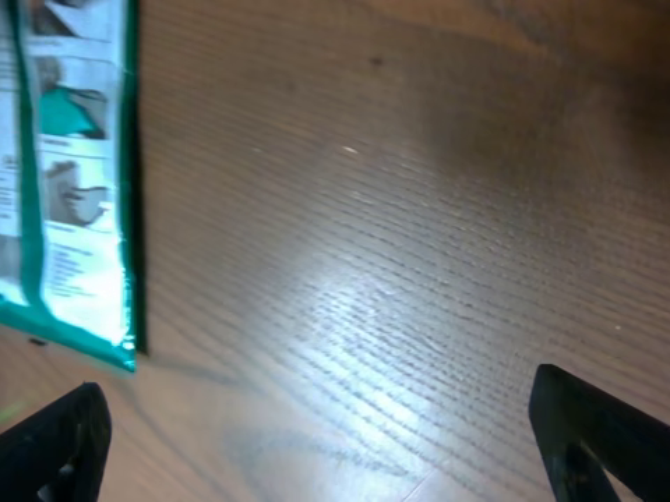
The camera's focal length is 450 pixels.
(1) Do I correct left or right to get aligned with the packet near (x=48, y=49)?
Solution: Left, I think.
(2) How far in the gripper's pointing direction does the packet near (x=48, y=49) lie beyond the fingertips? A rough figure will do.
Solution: It's 0.17 m.
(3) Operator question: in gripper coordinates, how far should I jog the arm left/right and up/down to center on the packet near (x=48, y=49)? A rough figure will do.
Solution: Shift 0.13 m left and 0.07 m up.
